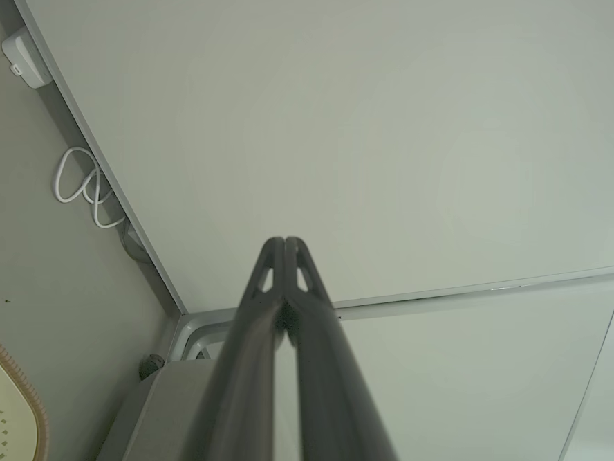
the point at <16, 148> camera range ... 0.563 metres
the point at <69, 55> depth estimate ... 0.575 metres
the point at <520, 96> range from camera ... 0.615 metres
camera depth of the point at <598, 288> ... 0.823 metres
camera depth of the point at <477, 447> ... 1.221 metres
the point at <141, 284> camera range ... 0.866 metres
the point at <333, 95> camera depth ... 0.615 metres
